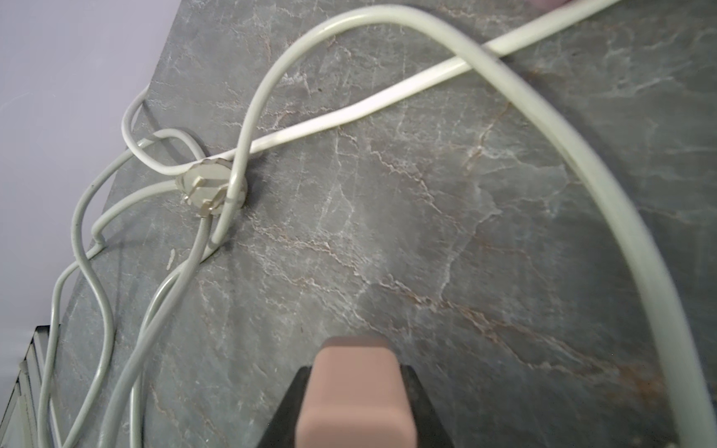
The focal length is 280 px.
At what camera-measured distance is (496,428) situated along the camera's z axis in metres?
0.099

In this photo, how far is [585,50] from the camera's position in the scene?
10.2 centimetres

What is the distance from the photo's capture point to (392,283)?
12.6cm

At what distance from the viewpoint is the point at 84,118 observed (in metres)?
0.311

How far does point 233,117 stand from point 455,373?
20.8 centimetres

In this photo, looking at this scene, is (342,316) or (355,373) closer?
(355,373)

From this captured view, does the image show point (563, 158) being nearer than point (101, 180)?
Yes

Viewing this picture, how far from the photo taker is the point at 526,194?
0.344ft

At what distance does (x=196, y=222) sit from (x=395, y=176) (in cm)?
16.4

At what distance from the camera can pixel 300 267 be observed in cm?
15.4

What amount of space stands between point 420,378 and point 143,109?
359 millimetres

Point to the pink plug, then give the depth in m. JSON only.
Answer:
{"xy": [353, 397], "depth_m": 0.065}

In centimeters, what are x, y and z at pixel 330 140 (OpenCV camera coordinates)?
(-1.6, -4.4, 15.6)

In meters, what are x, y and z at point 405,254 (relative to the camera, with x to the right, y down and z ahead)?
(0.021, 0.012, 0.125)

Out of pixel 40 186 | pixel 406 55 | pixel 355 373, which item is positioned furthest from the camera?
pixel 40 186

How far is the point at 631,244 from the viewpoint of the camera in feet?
0.291

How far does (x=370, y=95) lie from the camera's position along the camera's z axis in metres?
0.147

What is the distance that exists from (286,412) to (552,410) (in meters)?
0.084
